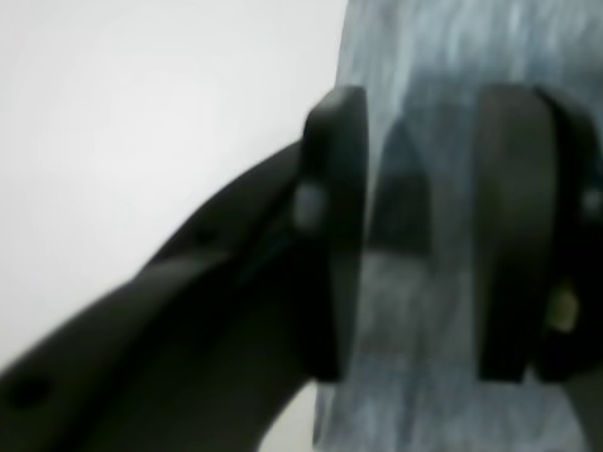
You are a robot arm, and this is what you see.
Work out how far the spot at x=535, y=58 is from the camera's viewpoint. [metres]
About 0.14 m from the camera.
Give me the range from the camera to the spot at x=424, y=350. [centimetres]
Around 17 cm.
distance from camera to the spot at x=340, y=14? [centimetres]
I'd estimate 16 cm.
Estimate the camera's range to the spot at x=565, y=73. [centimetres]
Close to 14 cm.
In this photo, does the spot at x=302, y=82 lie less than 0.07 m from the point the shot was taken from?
No
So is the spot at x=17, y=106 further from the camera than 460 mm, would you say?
No
